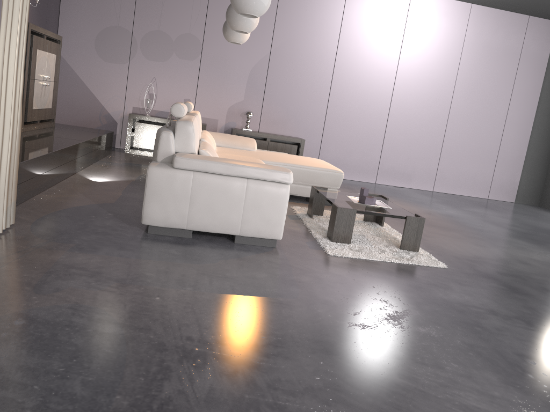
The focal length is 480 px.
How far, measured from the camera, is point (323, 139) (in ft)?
24.4

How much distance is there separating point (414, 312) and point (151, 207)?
1.69m

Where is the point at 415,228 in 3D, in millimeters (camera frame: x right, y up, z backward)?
(1074, -353, -3623)

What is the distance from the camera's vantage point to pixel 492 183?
7.95 m

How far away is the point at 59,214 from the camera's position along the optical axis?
3.21 meters

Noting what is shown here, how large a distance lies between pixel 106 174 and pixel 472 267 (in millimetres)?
3532

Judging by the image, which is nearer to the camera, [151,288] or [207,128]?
[151,288]

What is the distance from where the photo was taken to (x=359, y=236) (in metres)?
3.87

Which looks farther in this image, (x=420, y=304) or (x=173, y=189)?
(x=173, y=189)

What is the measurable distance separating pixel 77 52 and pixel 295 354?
6207mm

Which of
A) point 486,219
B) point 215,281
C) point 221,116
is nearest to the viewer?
point 215,281

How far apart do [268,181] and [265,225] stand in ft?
0.96

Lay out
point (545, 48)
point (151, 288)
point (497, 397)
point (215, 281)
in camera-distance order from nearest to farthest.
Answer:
1. point (497, 397)
2. point (151, 288)
3. point (215, 281)
4. point (545, 48)

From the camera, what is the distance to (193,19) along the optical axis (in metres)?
6.87

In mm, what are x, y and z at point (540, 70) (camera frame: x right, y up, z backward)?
(4316, 1822, -7730)

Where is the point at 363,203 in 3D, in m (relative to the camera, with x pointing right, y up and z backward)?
(0.71, -0.17, -3.84)

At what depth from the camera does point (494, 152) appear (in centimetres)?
787

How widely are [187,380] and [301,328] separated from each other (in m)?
0.65

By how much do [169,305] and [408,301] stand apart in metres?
1.31

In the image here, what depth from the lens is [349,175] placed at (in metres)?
7.59

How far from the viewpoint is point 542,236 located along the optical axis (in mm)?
5277

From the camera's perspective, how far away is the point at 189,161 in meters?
3.01

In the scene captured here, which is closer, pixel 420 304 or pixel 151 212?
pixel 420 304
